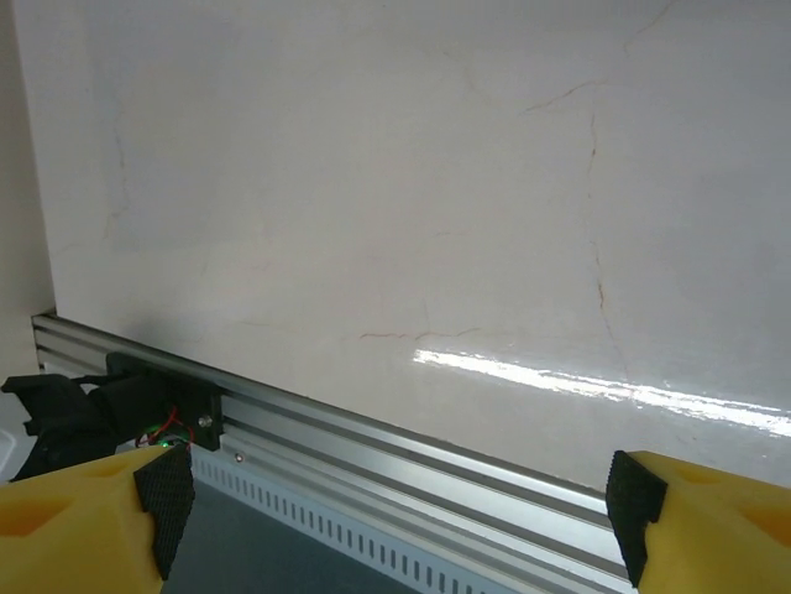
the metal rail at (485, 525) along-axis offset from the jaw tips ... 16.1 centimeters
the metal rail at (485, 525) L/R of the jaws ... Right
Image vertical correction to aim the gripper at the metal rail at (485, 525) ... Down
